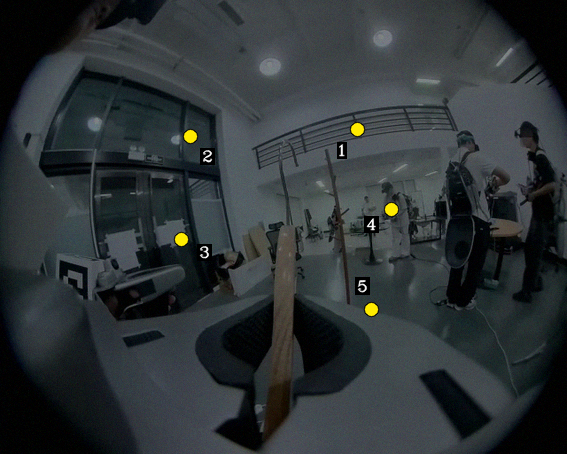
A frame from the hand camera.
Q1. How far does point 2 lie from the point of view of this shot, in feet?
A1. Roughly 8.3 feet.

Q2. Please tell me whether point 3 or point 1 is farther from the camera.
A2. Point 1 lies farther out.

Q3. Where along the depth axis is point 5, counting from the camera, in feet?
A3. 4.5 feet or so.

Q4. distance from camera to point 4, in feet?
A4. Approximately 7.3 feet.

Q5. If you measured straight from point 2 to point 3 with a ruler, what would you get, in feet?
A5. Approximately 8.4 feet.

